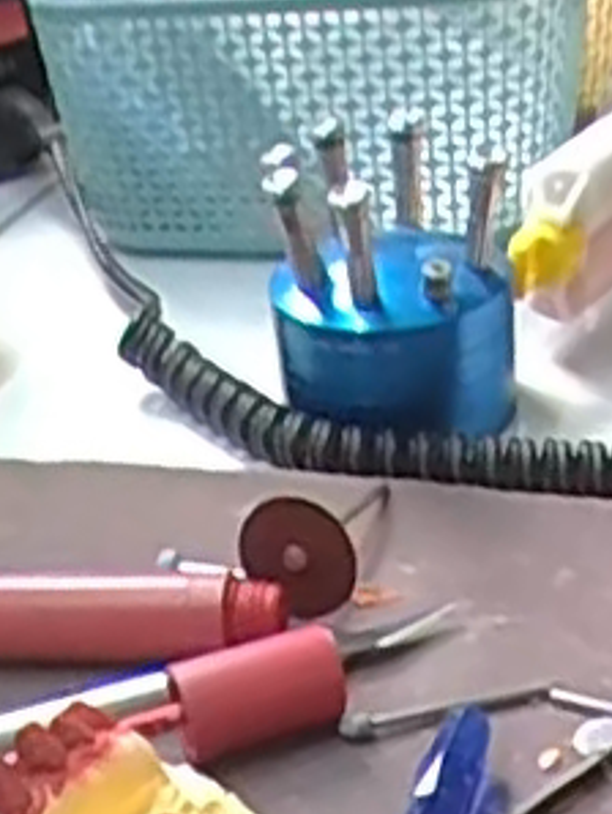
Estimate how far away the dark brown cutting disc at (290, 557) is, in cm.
31.7
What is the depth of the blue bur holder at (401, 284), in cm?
37.9
